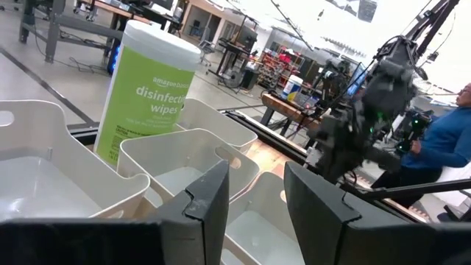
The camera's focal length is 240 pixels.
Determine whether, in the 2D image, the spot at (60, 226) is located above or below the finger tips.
Below
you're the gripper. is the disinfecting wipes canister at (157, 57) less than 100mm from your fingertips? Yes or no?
No
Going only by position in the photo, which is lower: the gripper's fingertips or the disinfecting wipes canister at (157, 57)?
The gripper's fingertips
